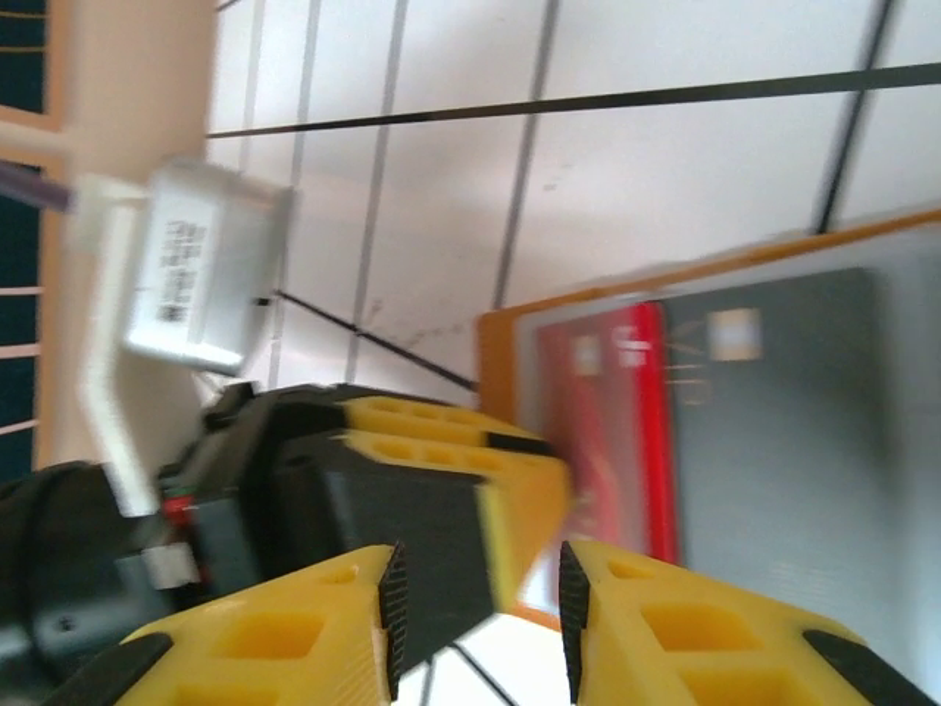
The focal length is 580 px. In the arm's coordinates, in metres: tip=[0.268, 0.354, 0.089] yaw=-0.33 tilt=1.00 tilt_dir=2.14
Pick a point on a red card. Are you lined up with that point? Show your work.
Red card: pixel (632, 427)
Going straight down, the gripper lands at: (706, 518)
Gap right in the image ≈ -0.018 m
Gap up in the image ≈ 0.021 m
Image right, in the arm's axes = (cos(yaw), sin(yaw)) = (cos(-0.33), sin(-0.33)) = (0.946, -0.324)
Image up, in the arm's axes = (-sin(yaw), cos(yaw)) = (0.324, 0.946)
Move = gap right · image right + gap up · image up = -0.018 · (0.946, -0.324) + 0.021 · (0.324, 0.946) = (-0.010, 0.026) m
New position = tip + move = (0.268, 0.354) + (-0.010, 0.026) = (0.258, 0.380) m
Length of the move = √((-0.010)² + 0.026²) = 0.028 m
Lined up (within 0.02 m)? 0.028 ≥ 0.02, so no
